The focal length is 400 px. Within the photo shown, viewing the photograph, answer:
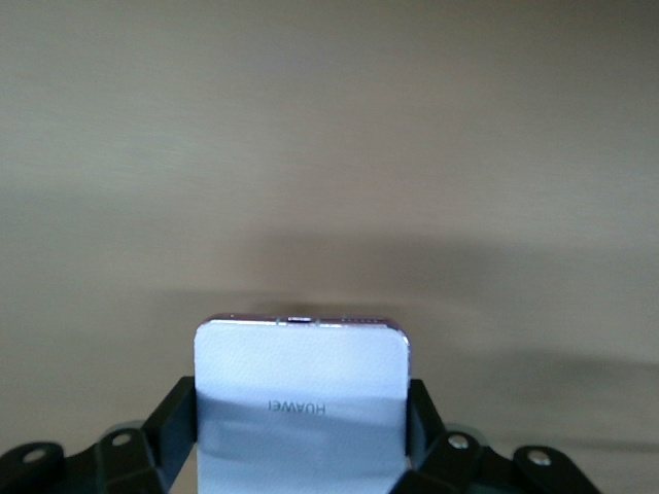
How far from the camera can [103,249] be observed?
0.20 meters

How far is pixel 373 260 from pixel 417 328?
42 mm

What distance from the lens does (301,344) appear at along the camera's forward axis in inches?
5.31

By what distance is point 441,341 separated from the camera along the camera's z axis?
20.4cm

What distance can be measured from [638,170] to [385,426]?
183mm

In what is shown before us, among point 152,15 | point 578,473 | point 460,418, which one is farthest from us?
point 460,418

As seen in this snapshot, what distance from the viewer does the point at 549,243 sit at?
7.96 inches

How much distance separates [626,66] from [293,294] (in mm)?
201

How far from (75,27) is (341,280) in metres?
0.17

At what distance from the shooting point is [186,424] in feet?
0.45

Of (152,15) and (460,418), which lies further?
(460,418)

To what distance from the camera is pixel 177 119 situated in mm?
191

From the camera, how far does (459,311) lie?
203mm

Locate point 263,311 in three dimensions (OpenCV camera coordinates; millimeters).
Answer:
(-35, 31, 200)

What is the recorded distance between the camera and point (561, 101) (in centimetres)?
19.7

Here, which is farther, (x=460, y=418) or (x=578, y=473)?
(x=460, y=418)

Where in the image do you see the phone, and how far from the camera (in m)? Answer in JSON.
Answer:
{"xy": [301, 395], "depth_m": 0.135}

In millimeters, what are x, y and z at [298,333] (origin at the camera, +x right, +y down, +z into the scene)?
(-12, 29, 135)
